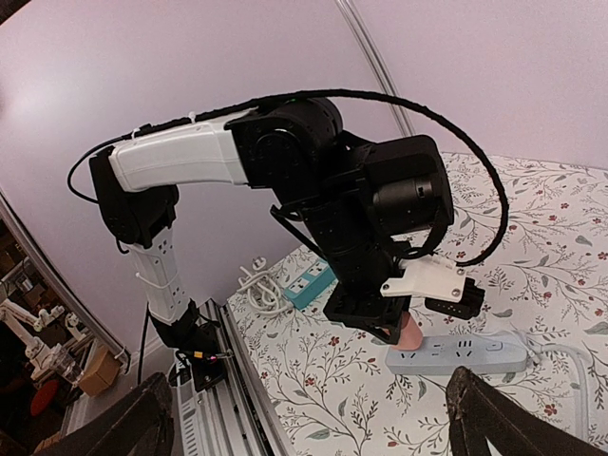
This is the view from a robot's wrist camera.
Q: distance from camera to the spot at [377, 249]? [centimeters] Round it.
A: 28
Q: What's the camera's distance to the spot at [212, 128]? [centimeters] Round it.
A: 24
Q: Taking depth into account, what's the distance between the spot at [377, 249] and the spot at [458, 29]? [centimeters] Round it.
A: 58
